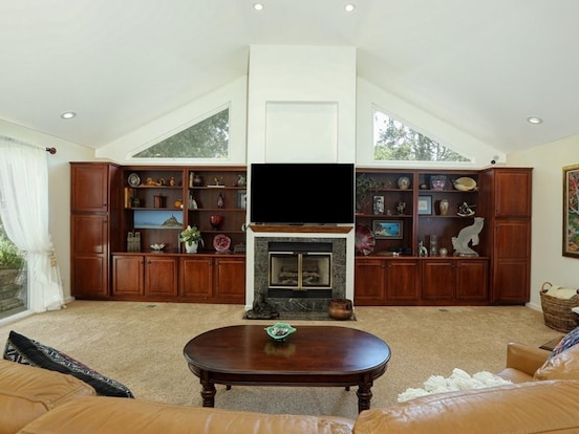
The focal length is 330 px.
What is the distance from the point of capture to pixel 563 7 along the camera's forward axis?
9.15ft

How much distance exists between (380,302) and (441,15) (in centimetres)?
381

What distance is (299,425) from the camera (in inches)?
28.0

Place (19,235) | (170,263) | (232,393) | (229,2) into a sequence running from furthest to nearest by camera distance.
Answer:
(170,263) > (19,235) > (229,2) > (232,393)

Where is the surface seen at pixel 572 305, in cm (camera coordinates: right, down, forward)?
(333, 104, 379)

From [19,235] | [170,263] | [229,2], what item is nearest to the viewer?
[229,2]

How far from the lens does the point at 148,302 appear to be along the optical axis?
528 centimetres

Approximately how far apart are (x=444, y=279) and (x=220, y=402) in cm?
392

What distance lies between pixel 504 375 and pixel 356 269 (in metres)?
3.10

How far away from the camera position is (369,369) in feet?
6.67

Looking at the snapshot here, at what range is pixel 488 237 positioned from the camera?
5.10 meters

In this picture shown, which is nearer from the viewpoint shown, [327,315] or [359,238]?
[327,315]

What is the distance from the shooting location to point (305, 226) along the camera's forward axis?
459cm

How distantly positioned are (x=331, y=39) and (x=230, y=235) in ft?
11.3

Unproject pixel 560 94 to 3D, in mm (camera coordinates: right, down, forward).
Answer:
(3142, -1415, 3731)

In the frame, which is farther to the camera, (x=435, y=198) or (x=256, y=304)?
(x=435, y=198)

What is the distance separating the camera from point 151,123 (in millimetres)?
5817

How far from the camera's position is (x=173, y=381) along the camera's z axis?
2.77 m

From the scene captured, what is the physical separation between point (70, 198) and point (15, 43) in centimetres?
263

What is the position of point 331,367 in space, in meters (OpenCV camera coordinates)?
(0.27, 0.94, 2.07)

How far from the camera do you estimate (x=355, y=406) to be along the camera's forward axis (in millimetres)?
2385

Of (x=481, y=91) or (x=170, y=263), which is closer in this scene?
(x=481, y=91)

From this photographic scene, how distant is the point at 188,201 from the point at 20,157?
221cm
